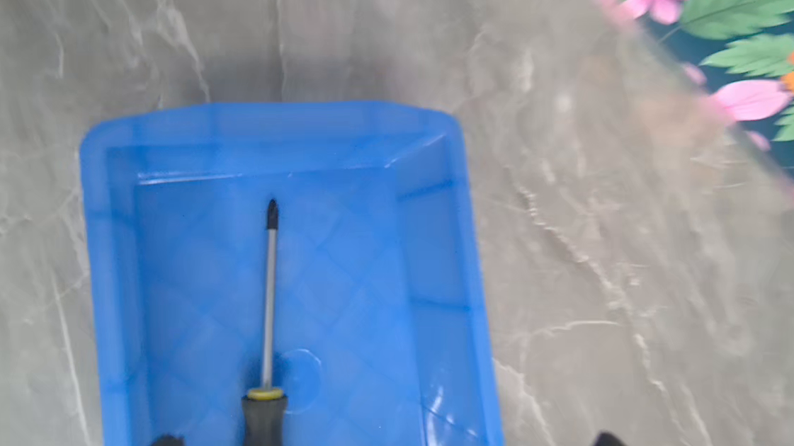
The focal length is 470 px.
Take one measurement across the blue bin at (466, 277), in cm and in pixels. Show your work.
Physical size ≈ 13.3 cm
Edge pixels: (99, 380), (490, 347)
Apparent size = √((490 - 99)² + (380 - 347)²) = 392 px
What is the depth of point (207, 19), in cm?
22.2
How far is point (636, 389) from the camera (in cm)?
29.6
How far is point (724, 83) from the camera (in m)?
0.38
